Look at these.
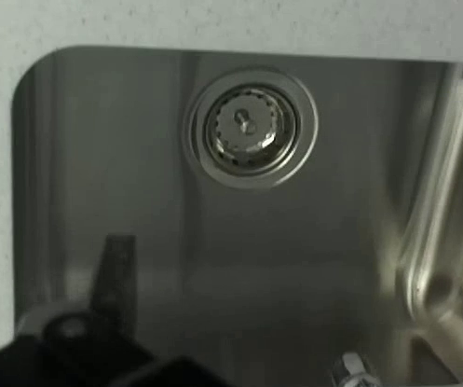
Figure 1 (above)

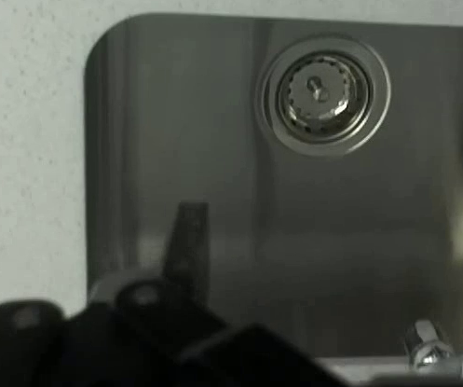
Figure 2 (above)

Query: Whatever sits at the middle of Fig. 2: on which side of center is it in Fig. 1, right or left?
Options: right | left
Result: left
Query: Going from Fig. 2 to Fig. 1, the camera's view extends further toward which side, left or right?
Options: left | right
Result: right
